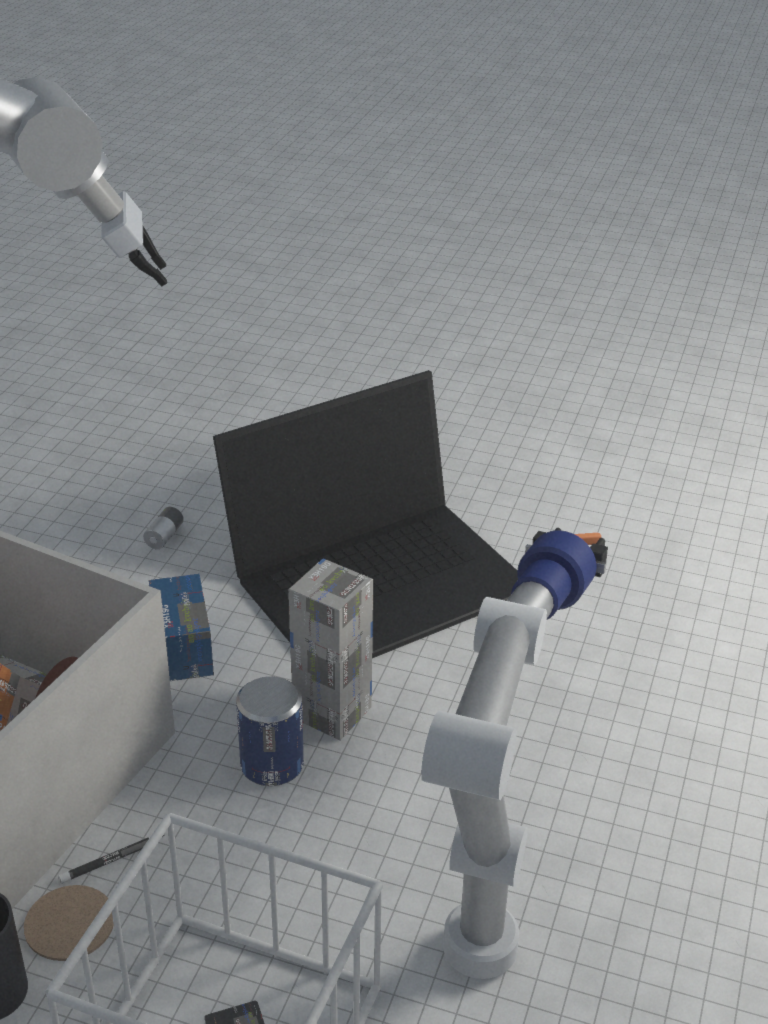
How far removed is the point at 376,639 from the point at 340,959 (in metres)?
0.619

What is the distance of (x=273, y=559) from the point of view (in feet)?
6.296

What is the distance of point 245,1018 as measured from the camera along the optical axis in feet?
4.469

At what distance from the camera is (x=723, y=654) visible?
1.805 meters

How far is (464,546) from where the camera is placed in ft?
6.444

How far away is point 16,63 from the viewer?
3641mm

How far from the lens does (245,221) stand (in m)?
2.865

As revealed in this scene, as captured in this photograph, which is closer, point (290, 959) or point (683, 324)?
point (290, 959)

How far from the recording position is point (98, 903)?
1467 mm

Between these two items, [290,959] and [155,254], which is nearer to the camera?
[290,959]

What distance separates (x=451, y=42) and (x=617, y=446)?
6.642 feet

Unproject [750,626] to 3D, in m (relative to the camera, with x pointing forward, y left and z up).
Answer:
(1.851, -0.486, -0.152)

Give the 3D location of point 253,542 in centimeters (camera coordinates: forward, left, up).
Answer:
(189.4, 17.7, -4.1)

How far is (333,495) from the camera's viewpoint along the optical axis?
1.939 meters

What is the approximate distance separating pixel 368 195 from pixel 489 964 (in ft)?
6.417

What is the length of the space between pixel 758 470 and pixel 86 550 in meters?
1.019

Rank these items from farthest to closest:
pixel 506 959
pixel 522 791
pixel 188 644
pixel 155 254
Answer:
1. pixel 155 254
2. pixel 188 644
3. pixel 522 791
4. pixel 506 959
